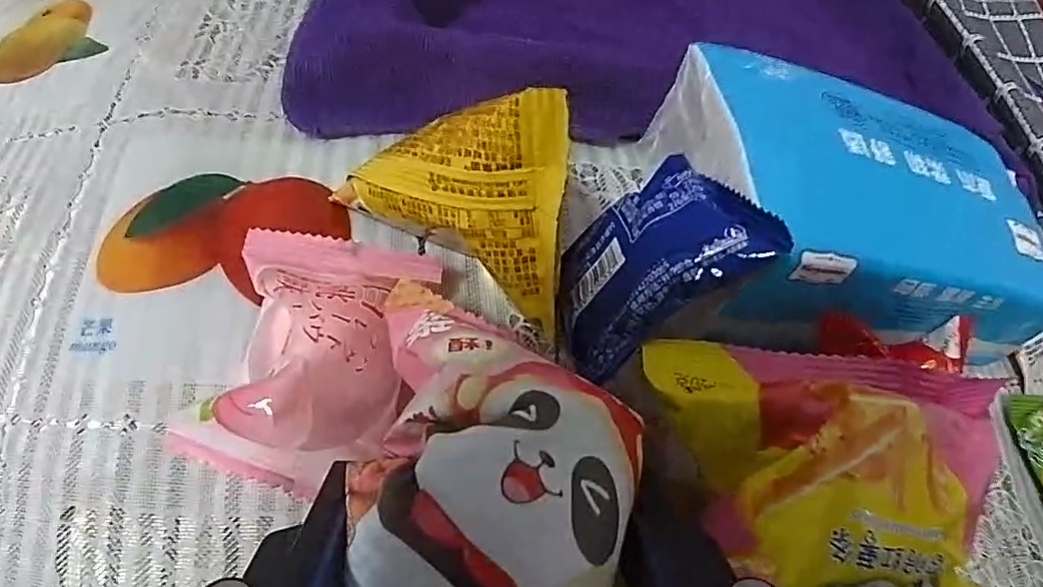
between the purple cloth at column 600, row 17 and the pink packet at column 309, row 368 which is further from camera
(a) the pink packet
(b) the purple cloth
(b) the purple cloth
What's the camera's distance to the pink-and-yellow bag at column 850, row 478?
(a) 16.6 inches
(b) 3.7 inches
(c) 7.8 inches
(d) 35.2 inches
(b) 3.7 inches
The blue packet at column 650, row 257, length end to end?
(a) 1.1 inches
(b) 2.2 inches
(b) 2.2 inches
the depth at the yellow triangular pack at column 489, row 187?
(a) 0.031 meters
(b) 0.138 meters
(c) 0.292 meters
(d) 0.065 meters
(b) 0.138 meters
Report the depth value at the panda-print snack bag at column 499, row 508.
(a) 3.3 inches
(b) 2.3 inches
(a) 3.3 inches
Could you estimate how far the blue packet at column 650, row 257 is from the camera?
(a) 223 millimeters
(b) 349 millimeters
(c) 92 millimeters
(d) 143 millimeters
(d) 143 millimeters
